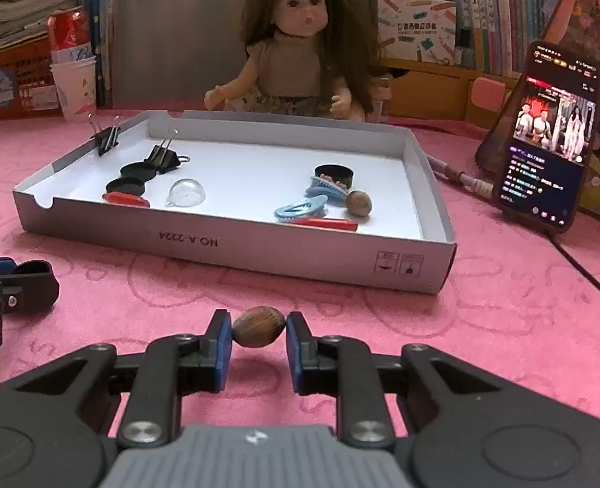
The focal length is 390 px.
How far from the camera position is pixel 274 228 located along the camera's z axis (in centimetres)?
20.8

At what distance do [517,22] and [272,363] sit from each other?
59.4 cm

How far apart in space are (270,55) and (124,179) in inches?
10.19

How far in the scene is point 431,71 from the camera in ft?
1.610

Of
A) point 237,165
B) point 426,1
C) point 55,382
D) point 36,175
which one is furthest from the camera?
point 426,1

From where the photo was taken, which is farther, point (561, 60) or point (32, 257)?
point (561, 60)

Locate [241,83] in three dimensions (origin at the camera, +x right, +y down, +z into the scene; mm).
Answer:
(-72, -206, 467)

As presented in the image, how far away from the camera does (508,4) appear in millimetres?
440

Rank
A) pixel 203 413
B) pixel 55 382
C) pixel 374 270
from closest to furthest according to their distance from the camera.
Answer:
pixel 55 382
pixel 203 413
pixel 374 270

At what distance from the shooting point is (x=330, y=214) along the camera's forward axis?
0.949 ft

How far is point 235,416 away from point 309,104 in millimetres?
400

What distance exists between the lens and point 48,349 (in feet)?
0.527

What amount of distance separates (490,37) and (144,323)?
0.569 m

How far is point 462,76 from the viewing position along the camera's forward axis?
0.487 metres

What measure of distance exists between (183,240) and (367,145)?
0.807 ft

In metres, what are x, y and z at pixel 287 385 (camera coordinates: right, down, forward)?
(-0.004, 0.062, 0.163)

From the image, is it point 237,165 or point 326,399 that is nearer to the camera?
point 326,399

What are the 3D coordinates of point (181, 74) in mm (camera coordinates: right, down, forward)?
(-174, -254, 526)

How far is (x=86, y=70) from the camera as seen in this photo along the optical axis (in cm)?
48.1

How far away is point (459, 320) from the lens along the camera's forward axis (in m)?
0.201

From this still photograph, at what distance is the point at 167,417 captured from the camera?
0.061 m

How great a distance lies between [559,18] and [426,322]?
0.313 metres

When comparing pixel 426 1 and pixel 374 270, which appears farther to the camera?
pixel 426 1
